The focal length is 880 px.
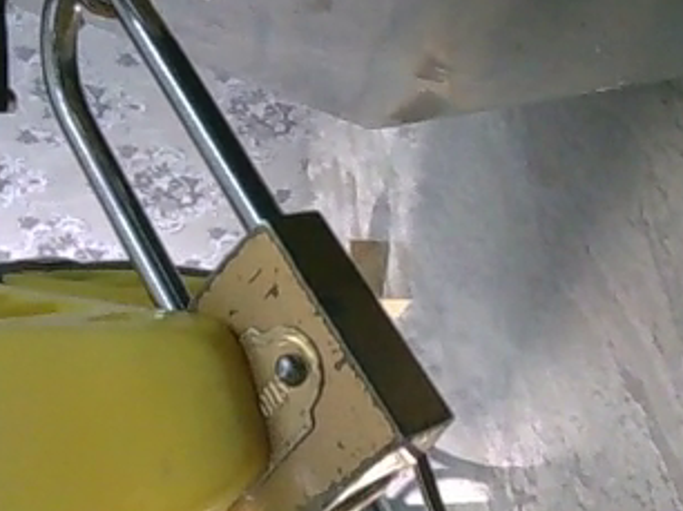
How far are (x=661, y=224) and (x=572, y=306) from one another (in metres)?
0.044

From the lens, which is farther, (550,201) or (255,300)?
(550,201)

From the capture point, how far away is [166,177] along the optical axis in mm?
643

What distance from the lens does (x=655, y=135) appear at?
0.178 m

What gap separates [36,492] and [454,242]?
9.24 inches

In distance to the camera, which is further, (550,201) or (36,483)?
(550,201)

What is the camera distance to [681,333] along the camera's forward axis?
0.539 feet

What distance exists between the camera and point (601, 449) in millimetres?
194

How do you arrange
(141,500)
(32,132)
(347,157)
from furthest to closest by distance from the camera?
1. (32,132)
2. (347,157)
3. (141,500)

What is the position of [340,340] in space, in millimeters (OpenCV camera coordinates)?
(0, 8, 82)

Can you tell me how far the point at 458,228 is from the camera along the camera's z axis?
30.4 centimetres

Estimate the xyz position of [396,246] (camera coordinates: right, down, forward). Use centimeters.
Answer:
(2.5, -0.4, 38.8)

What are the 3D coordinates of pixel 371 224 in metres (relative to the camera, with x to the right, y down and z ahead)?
(0.016, -0.015, 0.439)

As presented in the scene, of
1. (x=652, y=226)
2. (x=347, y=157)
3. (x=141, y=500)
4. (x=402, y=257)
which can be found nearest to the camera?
(x=141, y=500)

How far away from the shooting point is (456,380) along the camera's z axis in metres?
0.300

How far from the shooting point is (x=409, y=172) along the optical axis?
14.59 inches

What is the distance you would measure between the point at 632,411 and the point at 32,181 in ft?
1.739

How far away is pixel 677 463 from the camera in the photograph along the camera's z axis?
0.535ft

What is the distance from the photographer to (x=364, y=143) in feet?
1.500

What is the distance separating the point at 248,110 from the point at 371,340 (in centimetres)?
57.2

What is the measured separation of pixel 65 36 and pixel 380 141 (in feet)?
1.025

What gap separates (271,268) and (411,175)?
0.935 feet
